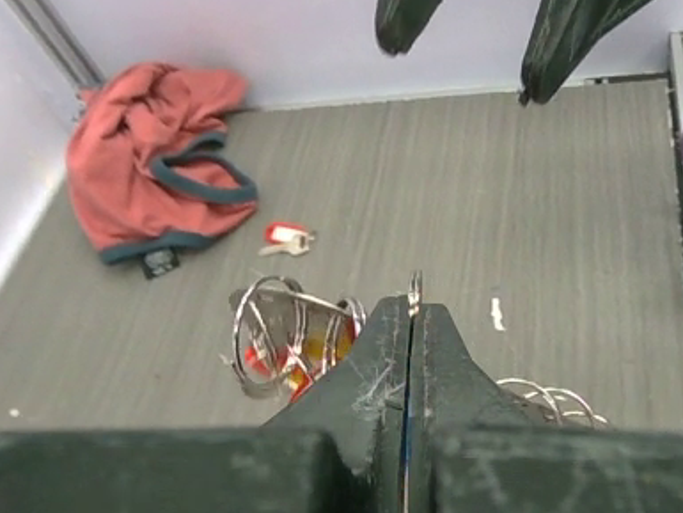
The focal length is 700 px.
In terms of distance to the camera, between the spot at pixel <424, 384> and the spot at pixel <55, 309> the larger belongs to the spot at pixel <55, 309>.
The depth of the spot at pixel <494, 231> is 62.4 centimetres.
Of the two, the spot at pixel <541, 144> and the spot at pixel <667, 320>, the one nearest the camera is the spot at pixel <667, 320>.
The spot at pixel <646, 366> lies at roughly 50.2 centimetres from the camera.
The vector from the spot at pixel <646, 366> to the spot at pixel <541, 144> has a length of 25.7 centimetres.
